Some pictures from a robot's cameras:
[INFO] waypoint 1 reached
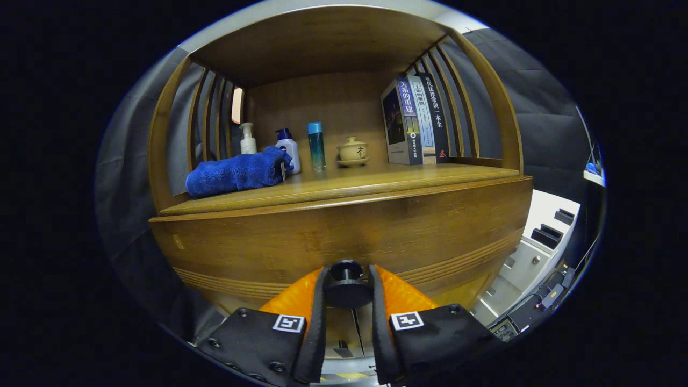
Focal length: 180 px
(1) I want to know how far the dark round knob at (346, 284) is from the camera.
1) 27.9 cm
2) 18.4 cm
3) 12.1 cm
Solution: 3) 12.1 cm
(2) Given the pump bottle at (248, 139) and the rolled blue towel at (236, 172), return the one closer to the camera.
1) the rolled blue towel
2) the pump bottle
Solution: 1) the rolled blue towel
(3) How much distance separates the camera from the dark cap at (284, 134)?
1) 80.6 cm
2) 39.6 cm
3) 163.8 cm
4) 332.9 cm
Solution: 2) 39.6 cm
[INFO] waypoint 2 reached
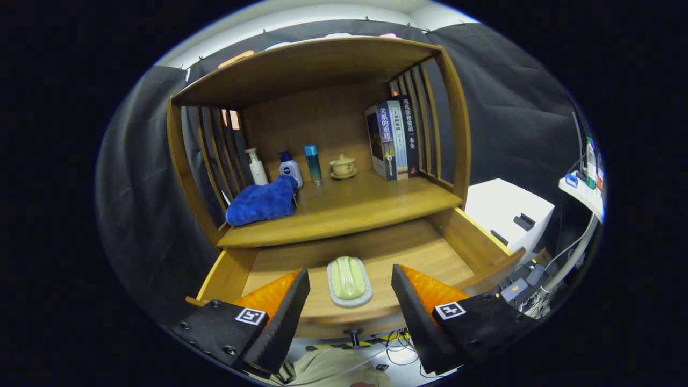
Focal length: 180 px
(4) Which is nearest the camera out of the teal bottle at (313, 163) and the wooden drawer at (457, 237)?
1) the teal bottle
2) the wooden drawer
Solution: 2) the wooden drawer
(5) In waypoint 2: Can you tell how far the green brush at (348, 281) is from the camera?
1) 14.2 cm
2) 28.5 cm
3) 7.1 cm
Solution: 2) 28.5 cm
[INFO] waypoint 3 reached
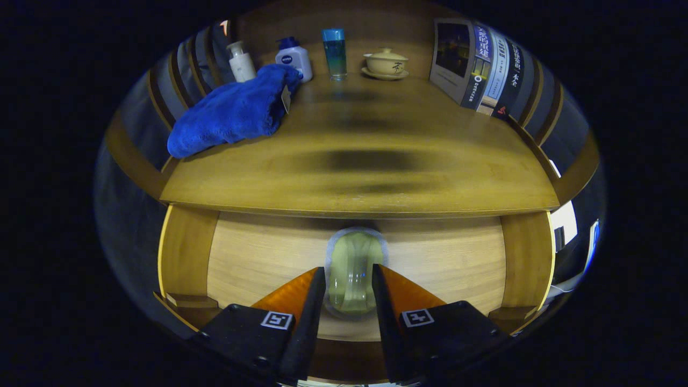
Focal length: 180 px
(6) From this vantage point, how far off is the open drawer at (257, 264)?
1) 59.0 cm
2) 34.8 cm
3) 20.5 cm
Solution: 3) 20.5 cm
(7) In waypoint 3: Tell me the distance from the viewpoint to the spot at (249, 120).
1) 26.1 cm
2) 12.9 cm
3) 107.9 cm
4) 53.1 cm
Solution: 2) 12.9 cm
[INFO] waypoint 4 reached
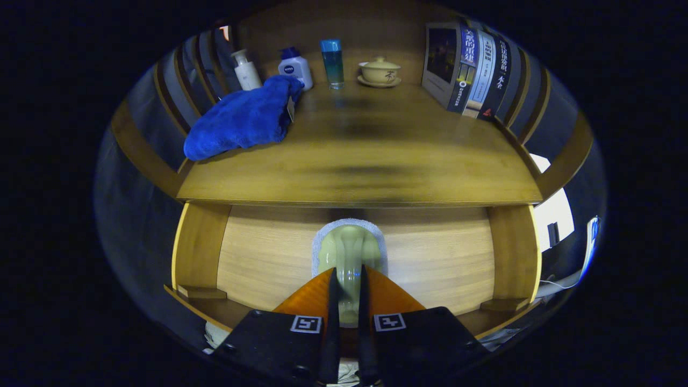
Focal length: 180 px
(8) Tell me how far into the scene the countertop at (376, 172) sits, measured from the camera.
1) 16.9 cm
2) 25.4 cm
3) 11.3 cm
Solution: 1) 16.9 cm
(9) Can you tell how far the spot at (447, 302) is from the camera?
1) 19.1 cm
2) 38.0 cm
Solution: 1) 19.1 cm
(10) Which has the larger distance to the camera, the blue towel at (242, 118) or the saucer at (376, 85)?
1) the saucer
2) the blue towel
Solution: 1) the saucer
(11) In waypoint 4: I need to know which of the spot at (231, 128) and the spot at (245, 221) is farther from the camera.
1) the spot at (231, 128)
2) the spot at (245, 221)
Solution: 2) the spot at (245, 221)
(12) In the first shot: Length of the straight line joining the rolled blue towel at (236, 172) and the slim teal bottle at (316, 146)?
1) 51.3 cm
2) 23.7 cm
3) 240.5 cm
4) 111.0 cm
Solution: 2) 23.7 cm
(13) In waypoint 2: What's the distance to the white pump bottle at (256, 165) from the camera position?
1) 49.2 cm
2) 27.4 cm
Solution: 1) 49.2 cm
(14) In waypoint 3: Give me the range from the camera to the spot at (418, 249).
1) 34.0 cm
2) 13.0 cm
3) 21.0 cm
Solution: 3) 21.0 cm
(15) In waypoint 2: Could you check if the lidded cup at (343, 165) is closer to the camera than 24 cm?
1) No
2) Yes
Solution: 1) No
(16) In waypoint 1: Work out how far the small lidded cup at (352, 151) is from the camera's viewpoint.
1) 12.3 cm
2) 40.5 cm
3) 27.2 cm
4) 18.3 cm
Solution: 2) 40.5 cm
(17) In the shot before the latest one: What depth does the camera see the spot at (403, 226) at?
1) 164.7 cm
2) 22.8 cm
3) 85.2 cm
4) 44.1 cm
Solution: 2) 22.8 cm
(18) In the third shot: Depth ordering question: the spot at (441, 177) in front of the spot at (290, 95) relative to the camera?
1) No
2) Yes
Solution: 2) Yes
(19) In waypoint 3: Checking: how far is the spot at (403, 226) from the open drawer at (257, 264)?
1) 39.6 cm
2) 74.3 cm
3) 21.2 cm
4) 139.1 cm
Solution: 3) 21.2 cm
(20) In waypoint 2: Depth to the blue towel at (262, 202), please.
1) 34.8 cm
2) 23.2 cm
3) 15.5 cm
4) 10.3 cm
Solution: 1) 34.8 cm
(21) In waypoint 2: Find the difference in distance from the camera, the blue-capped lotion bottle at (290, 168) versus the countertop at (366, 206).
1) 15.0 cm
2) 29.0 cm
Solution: 1) 15.0 cm
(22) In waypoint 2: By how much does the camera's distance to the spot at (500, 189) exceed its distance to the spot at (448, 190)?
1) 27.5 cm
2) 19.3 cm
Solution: 2) 19.3 cm
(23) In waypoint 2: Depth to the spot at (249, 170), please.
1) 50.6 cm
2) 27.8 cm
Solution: 1) 50.6 cm
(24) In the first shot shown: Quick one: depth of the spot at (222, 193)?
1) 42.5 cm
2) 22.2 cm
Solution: 2) 22.2 cm
